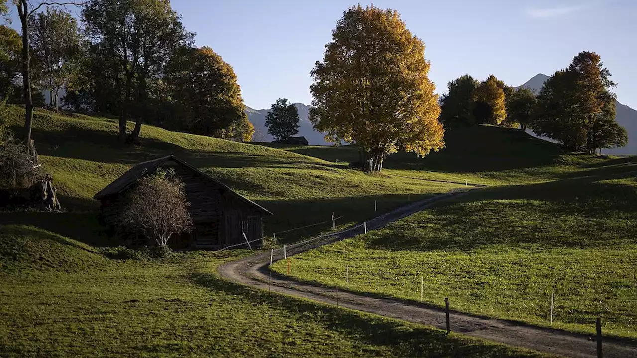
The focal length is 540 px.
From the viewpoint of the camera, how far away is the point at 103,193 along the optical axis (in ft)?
134

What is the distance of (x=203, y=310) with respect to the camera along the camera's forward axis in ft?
76.8

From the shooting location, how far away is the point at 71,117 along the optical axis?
72.4m

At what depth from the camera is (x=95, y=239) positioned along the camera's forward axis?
3950 cm

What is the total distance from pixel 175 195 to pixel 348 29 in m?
34.0

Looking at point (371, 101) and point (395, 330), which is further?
point (371, 101)

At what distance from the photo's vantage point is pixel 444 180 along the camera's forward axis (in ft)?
248

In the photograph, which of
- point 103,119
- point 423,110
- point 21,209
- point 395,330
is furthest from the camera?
point 103,119

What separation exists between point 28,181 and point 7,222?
5.46 m

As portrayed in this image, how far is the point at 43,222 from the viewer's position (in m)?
38.9

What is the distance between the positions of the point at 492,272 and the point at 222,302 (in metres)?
15.7

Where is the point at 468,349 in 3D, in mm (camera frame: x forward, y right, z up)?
(17578, 4916, -5585)

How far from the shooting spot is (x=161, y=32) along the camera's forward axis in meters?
63.7

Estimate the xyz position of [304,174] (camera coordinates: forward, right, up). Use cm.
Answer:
(6238, -165, 55)

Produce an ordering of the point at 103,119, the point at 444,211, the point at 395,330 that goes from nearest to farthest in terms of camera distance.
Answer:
the point at 395,330 → the point at 444,211 → the point at 103,119

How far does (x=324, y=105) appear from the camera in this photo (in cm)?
6619

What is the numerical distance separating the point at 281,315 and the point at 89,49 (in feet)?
165

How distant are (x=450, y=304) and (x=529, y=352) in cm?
704

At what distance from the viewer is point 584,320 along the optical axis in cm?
2102

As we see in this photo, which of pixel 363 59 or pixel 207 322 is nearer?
pixel 207 322

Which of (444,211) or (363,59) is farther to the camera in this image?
(363,59)

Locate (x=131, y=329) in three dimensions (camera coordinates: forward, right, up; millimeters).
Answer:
(20469, -7130, -5744)

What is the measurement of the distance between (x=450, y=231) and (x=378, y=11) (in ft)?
102
